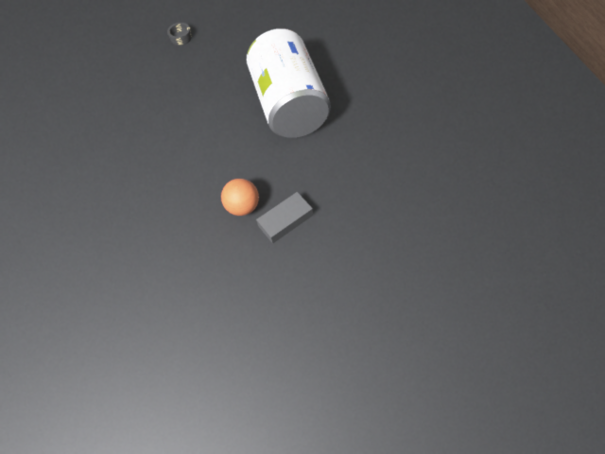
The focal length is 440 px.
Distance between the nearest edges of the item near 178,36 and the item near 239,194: 26.2 cm
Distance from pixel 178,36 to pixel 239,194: 29.5 cm
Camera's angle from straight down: 28°
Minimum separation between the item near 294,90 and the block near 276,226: 8.0 cm
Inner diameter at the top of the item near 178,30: 2.5 cm
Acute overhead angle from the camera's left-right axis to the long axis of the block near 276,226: 37°
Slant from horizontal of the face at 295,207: 0°
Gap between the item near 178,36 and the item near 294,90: 12.7 cm
